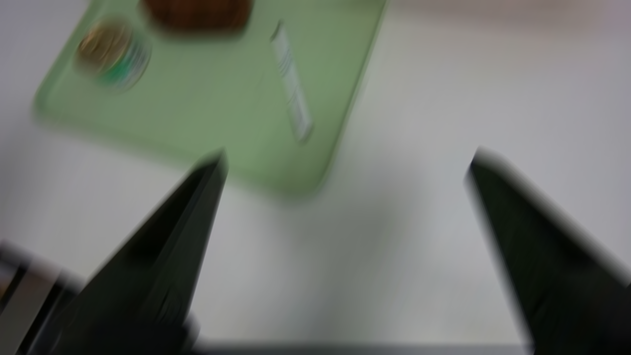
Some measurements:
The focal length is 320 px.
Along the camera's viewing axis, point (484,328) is 9 in out.
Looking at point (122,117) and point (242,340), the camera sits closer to point (242,340).
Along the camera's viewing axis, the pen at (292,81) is 13 in out.
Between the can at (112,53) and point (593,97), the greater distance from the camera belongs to the can at (112,53).
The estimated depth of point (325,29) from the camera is 14 in.
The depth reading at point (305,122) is 12 in.
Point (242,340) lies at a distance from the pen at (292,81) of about 10 in.
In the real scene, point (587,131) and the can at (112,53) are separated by 19 in, point to point.
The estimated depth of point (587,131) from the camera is 11 in.
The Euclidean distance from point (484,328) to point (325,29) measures 12 in.
